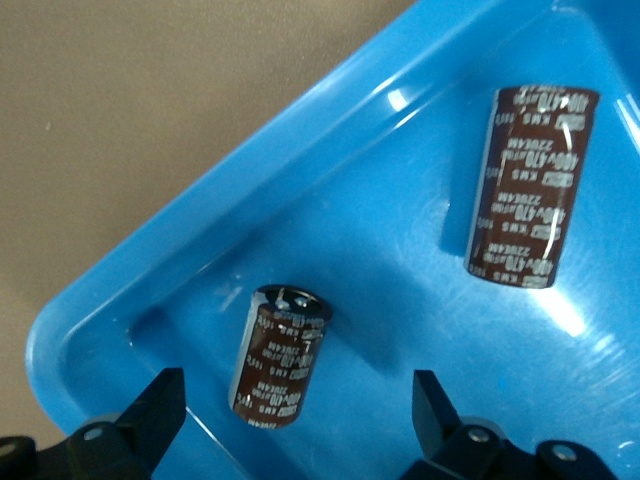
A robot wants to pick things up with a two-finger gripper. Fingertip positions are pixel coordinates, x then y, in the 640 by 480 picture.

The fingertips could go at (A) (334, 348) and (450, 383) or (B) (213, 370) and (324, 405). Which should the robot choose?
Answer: B

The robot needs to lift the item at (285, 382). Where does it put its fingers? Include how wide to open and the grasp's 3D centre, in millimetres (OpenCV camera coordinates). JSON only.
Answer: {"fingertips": [[221, 323], [343, 361]], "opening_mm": 51, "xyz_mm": [-16, 39, 155]}

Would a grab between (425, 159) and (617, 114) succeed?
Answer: Yes

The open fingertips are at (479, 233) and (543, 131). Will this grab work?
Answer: No

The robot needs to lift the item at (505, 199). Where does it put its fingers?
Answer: [[450, 282], [579, 71]]

